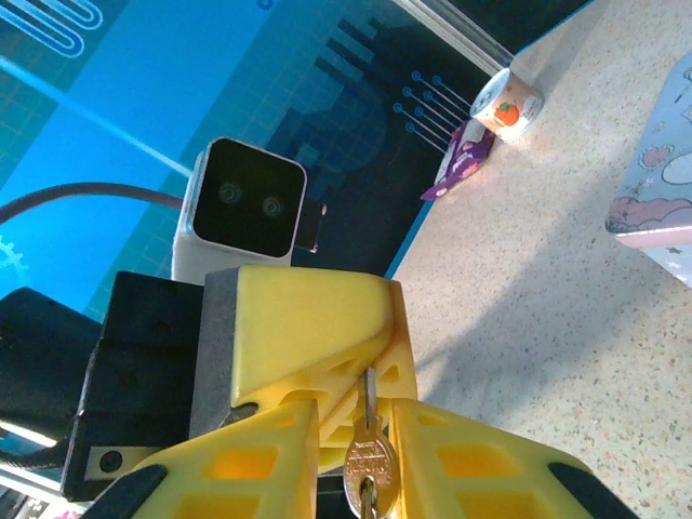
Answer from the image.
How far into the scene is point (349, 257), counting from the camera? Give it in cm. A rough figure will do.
78 cm
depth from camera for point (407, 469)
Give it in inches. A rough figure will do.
3 in
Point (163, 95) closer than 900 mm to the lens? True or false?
true
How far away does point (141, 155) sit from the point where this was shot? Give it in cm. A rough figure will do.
68 cm
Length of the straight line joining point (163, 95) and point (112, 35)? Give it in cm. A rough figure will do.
12 cm
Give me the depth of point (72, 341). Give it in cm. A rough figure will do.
19 cm
